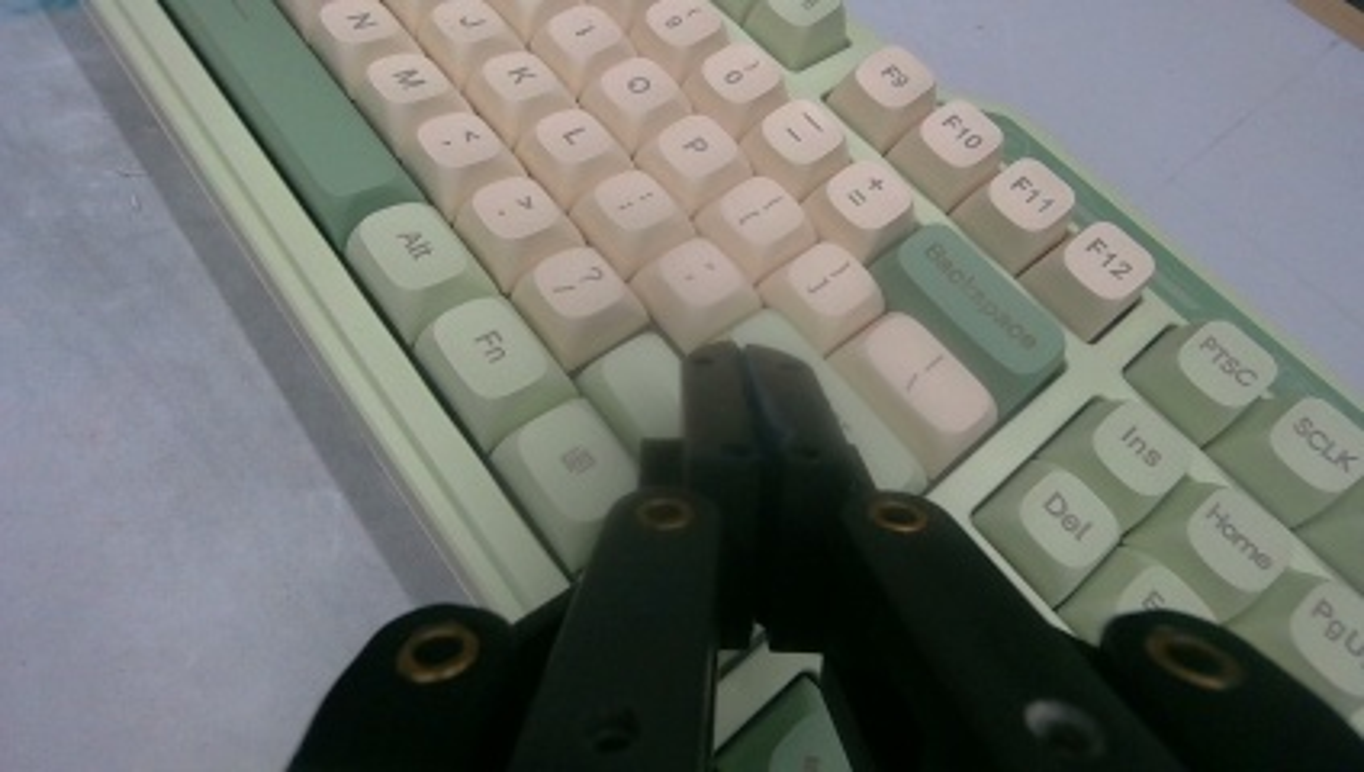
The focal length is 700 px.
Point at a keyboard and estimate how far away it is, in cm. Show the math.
Position in the image: (645, 207)
Edges: (257, 256), (1348, 397)
Apparent span = √((1348 − 257)² + (397 − 256)²) = 1100 px
True span ≈ 20.5 cm
Depth = focal length × true span / apparent span = 700 × 20.5 / 1100 = 13.0 cm
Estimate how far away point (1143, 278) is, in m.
0.129
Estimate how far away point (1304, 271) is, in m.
0.203
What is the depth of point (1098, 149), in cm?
21.4
